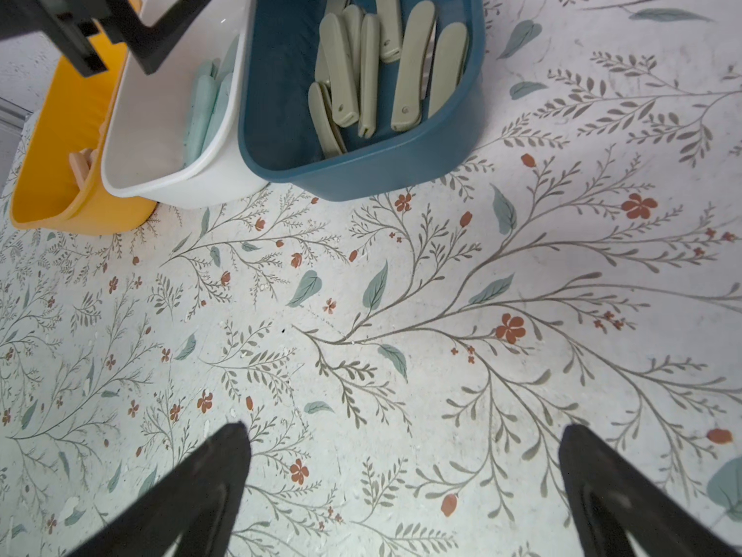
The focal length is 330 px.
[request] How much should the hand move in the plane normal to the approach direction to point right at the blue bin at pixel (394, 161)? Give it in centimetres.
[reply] Left 0.7 centimetres, up 5.1 centimetres
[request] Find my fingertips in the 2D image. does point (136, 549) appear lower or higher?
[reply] Lower
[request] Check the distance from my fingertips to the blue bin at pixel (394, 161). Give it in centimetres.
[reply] 13.6 centimetres
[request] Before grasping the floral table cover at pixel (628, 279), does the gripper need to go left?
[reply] No
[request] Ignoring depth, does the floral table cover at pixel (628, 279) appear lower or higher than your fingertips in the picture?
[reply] Higher
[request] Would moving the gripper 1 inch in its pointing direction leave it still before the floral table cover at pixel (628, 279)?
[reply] Yes
